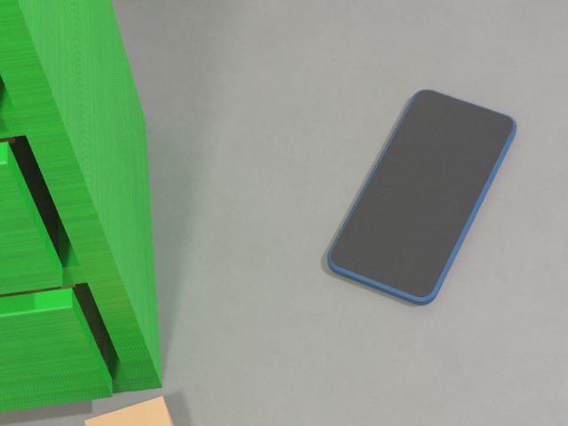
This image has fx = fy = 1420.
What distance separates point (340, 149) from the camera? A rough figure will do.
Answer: Approximately 93 centimeters.
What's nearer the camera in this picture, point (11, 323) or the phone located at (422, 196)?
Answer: That would be point (11, 323).
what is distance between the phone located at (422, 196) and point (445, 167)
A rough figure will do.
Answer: 3 centimeters or so.
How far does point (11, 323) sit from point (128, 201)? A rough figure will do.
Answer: I'd say 11 centimeters.
